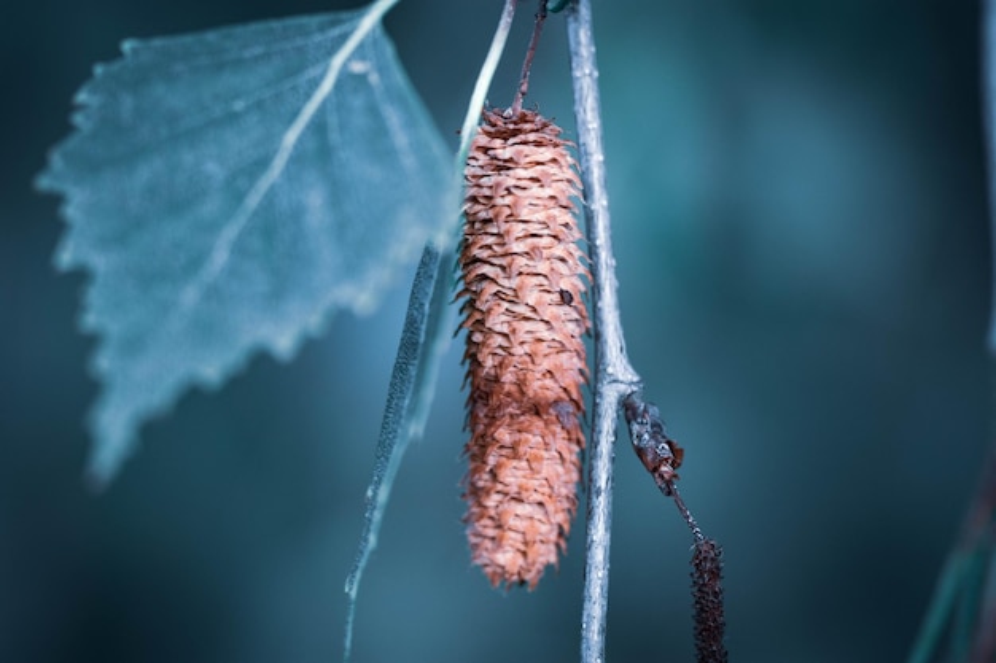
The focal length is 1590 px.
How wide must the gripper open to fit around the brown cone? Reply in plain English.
0.7 centimetres, roughly.
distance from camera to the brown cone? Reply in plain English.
About 10.4 centimetres from the camera.
